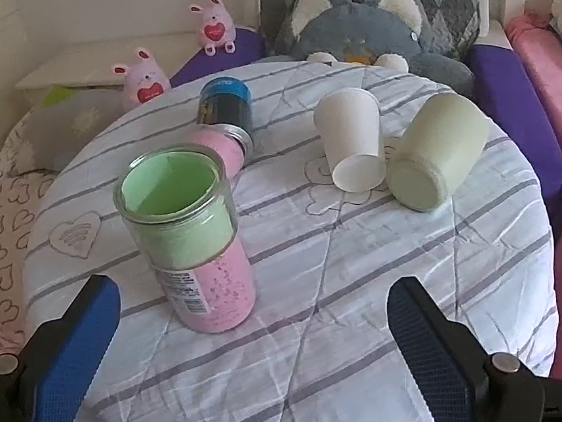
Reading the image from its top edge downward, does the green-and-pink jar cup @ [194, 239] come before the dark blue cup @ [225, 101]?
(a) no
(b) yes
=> (a) no
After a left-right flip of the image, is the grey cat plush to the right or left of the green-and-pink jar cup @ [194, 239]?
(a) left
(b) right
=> (a) left
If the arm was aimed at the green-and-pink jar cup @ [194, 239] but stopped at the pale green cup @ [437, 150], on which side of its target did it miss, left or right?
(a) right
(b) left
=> (a) right
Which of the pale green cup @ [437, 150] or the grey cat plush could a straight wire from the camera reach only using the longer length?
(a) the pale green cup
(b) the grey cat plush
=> (b) the grey cat plush
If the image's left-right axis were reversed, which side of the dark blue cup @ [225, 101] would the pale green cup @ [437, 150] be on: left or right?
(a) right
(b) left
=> (b) left
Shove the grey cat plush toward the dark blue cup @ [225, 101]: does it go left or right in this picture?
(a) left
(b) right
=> (a) left
